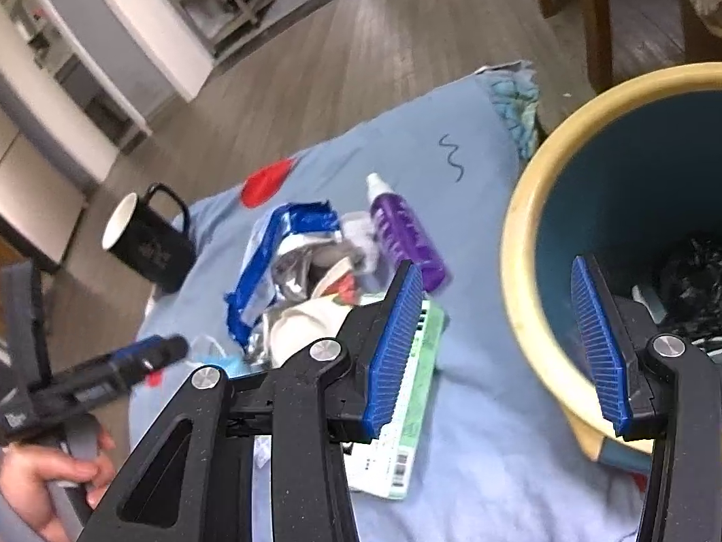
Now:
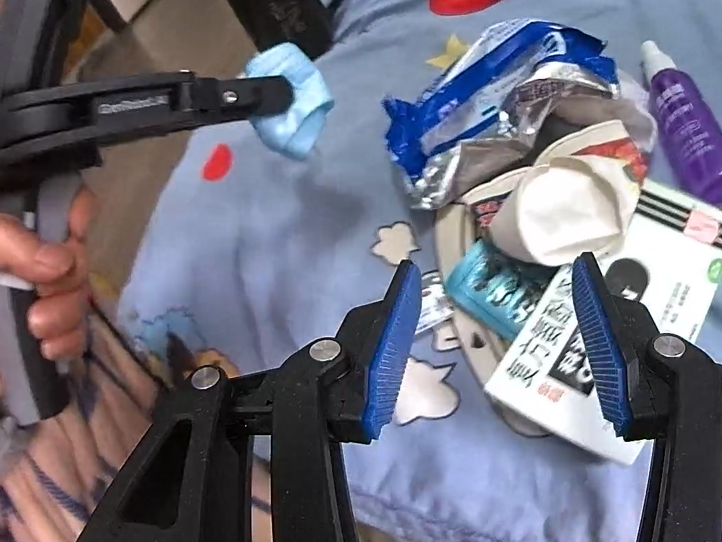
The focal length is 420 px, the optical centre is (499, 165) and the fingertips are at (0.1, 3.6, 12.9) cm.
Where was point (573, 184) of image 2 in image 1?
[301, 326]
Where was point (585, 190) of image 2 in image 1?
[307, 328]
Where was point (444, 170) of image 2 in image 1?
[263, 334]
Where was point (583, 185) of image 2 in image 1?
[305, 325]
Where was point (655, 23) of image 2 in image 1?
[383, 149]
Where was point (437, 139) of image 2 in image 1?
[255, 313]
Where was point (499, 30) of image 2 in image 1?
[261, 224]
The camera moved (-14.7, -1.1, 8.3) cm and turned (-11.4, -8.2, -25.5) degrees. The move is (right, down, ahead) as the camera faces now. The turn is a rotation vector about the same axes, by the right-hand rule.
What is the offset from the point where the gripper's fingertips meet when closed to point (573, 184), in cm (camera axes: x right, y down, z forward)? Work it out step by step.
Match in image 1: (301, 326)
Lens distortion: too large to triangulate
Estimated depth: about 17.9 cm
Right of the camera = (x - centre x) * depth / focal length = (573 - 499) * 17.9 / 420 = 3.2 cm
Down from the camera = (y - centre y) * depth / focal length = (184 - 165) * 17.9 / 420 = 0.8 cm
From the fingertips = (right, down, depth) - fingertips = (3.2, 0.8, 17.9) - (0.1, 3.6, 12.9) = (3.1, -2.8, 5.0) cm
Between the fingers? no
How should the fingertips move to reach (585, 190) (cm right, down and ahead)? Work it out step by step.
Match in image 1: (307, 328)
Lens distortion: too large to triangulate
Estimated depth: about 17.8 cm
Right of the camera = (x - centre x) * depth / focal length = (585 - 499) * 17.8 / 420 = 3.6 cm
Down from the camera = (y - centre y) * depth / focal length = (190 - 165) * 17.8 / 420 = 1.1 cm
From the fingertips = (right, down, depth) - fingertips = (3.6, 1.1, 17.8) - (0.1, 3.6, 12.9) = (3.5, -2.5, 4.9) cm
Between the fingers? no
